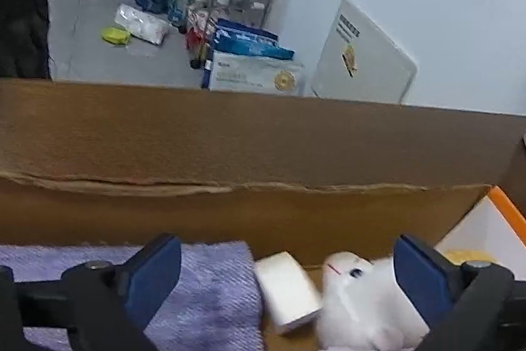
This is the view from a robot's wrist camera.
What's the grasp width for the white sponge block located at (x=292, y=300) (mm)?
26 mm
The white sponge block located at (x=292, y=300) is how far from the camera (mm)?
217 mm
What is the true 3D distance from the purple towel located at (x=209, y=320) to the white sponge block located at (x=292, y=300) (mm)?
42 mm
